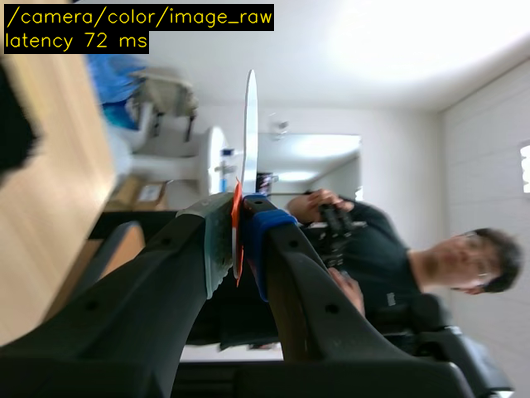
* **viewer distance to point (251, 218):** 11 cm.
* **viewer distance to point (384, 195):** 253 cm.
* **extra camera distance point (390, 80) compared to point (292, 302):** 199 cm.
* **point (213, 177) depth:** 229 cm.
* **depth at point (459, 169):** 232 cm.
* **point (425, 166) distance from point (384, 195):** 40 cm.
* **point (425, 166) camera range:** 252 cm.
